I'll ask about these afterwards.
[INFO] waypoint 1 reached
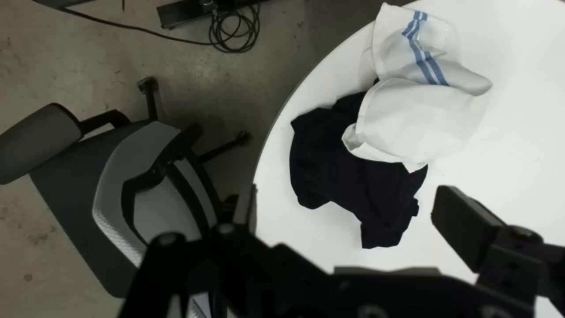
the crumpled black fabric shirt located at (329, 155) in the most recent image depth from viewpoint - 0.58 m
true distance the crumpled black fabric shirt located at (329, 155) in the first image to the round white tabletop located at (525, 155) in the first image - 0.38 m
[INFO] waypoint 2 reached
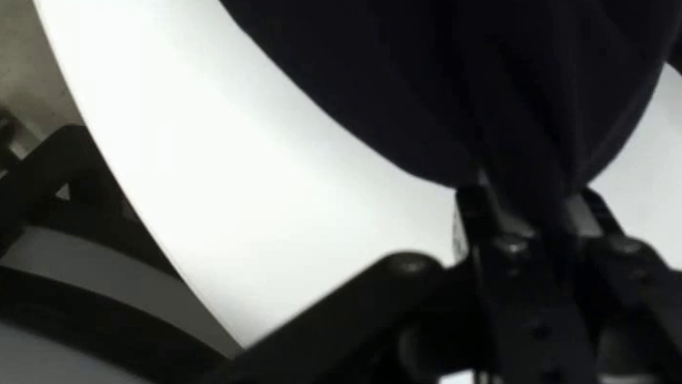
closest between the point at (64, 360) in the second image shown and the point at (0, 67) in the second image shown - the point at (64, 360) in the second image shown
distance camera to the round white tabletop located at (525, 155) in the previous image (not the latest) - 0.62 m
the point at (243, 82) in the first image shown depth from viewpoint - 1.27 m
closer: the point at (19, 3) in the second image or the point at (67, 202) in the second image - the point at (67, 202) in the second image
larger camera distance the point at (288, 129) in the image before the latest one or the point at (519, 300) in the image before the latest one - the point at (288, 129) in the image before the latest one
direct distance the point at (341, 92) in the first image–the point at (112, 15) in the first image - 0.99 m
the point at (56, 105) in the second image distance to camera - 1.05 m
